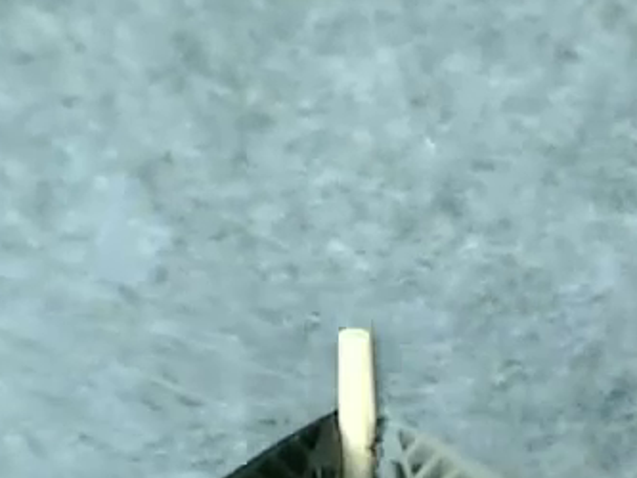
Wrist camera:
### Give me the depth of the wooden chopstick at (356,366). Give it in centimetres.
About 11.6 cm.

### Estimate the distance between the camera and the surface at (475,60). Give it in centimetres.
About 10.4 cm.

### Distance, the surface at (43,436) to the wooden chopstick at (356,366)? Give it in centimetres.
About 4.6 cm.

